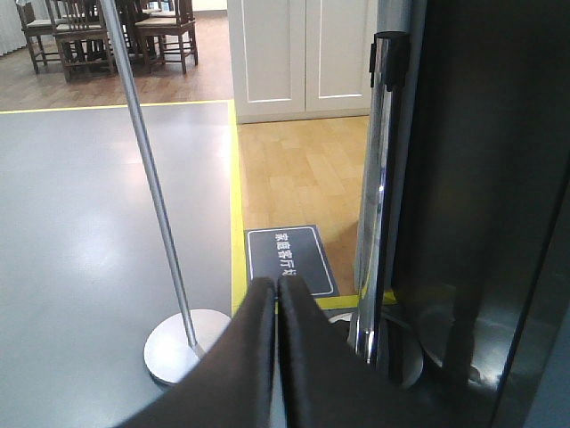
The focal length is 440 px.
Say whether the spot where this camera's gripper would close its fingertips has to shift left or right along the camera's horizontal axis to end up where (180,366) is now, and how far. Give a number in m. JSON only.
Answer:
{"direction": "left", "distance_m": 0.249}

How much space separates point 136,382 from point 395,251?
0.830 meters

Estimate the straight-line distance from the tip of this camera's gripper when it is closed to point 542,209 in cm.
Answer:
69.8

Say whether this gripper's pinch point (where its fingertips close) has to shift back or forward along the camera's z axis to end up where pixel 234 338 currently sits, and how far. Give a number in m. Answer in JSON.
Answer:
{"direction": "back", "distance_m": 0.036}

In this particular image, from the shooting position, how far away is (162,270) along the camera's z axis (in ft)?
5.340

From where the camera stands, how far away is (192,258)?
1.692 meters

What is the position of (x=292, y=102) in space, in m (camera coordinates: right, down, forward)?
(0.132, -0.628, 2.998)

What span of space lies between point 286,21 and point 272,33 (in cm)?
11.2

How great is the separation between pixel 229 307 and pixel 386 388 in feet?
4.679

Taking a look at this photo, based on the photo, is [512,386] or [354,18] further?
[354,18]

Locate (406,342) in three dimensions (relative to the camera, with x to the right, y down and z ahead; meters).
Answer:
(0.368, 0.410, 1.221)

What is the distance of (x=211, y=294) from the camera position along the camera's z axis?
150.3 centimetres

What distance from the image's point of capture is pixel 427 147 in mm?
1083

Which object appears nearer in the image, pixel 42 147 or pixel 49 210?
pixel 49 210

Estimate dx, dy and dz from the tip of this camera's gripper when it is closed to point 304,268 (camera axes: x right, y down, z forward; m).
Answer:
(0.111, 0.239, 1.468)

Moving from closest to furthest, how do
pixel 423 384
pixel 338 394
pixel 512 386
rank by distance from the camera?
pixel 338 394 → pixel 512 386 → pixel 423 384

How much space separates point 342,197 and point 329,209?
0.127m

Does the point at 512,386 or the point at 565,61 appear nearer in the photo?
the point at 565,61

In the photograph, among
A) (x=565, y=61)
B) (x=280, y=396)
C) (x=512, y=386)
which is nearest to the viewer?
(x=280, y=396)

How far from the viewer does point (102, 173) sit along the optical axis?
2416 mm

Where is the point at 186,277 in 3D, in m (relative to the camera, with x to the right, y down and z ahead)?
(-0.313, 0.302, 1.594)

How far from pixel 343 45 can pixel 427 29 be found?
1929 millimetres

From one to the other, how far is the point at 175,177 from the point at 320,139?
0.919 metres

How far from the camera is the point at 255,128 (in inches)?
114.85

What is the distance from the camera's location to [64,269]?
167.4 centimetres

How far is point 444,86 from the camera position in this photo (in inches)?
38.24

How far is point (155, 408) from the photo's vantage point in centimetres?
6.2
